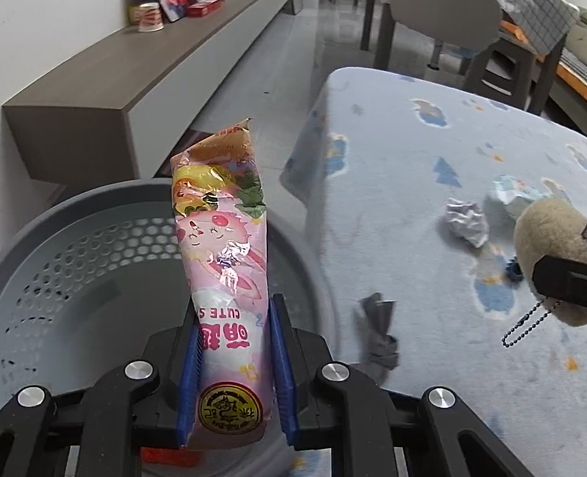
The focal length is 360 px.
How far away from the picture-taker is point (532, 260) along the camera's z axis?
0.149 m

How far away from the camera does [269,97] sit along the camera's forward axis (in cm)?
140.1

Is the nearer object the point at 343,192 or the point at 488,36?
the point at 343,192

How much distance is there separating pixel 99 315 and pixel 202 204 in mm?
282

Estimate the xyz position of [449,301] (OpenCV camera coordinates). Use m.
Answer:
(0.126, 0.051, 0.262)

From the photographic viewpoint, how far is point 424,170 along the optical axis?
0.378 meters

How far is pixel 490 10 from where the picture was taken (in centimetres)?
74.5

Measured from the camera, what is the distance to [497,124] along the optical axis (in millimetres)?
509

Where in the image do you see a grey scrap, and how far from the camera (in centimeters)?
[381, 337], 22.2 centimeters

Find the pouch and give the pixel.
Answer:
[555,229]

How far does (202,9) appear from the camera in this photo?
3.106ft

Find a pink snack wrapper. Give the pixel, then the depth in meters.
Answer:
(225, 268), 0.113 meters

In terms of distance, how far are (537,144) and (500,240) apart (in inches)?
12.67

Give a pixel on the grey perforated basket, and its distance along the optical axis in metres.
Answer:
(52, 279), 0.262 metres

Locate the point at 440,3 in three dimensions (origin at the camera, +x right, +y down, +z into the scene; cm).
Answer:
(45.2, -64.9, 78.5)

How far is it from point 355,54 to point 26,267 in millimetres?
2256

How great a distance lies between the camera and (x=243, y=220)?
5.04 inches

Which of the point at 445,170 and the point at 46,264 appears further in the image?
the point at 445,170

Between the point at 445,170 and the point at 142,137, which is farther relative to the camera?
the point at 142,137

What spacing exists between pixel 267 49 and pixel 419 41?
5.508 ft

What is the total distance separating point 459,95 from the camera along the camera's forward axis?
0.565 meters

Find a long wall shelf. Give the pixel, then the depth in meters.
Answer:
(179, 60), 0.684 meters
